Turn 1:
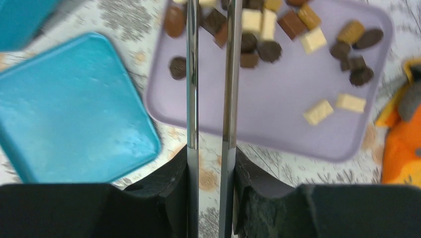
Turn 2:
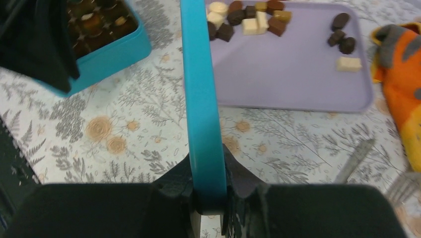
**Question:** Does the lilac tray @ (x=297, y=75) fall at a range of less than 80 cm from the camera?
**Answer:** Yes.

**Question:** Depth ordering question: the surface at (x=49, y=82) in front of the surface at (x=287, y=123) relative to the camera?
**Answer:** Yes.

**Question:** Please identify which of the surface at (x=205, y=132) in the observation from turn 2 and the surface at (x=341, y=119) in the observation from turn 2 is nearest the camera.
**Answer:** The surface at (x=205, y=132) in the observation from turn 2, by the look of it.

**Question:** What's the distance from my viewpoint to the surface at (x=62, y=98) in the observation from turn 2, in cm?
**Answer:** Maybe 35.5 cm.

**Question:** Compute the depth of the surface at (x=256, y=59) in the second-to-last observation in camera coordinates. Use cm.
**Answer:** 27.1 cm.

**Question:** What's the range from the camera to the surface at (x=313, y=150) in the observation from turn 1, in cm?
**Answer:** The depth is 30.7 cm.

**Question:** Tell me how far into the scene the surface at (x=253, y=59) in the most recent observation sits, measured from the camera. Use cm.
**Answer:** Looks like 37.2 cm.

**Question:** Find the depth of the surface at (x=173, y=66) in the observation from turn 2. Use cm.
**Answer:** Looks like 37.3 cm.

